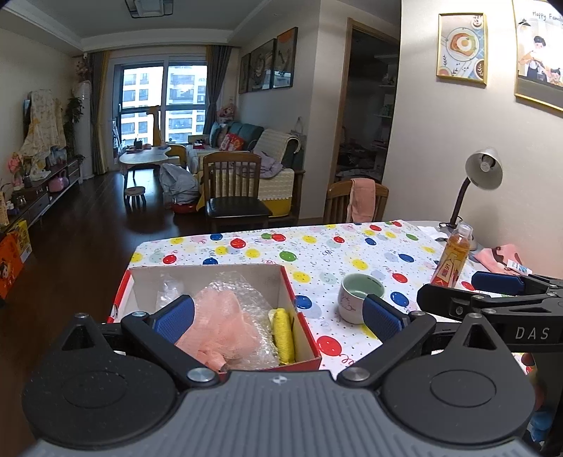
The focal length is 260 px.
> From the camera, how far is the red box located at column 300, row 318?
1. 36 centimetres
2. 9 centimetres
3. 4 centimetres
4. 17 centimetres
1. 36 centimetres
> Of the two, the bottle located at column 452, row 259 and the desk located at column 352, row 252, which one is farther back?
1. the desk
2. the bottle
1. the desk
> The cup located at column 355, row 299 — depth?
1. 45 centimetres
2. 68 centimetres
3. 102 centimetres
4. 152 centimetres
1. 45 centimetres
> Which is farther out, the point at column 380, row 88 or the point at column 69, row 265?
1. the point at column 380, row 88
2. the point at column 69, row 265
1. the point at column 380, row 88
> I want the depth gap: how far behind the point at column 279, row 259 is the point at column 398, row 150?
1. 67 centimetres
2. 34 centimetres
1. 67 centimetres
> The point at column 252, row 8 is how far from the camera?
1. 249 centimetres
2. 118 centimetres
1. 249 centimetres
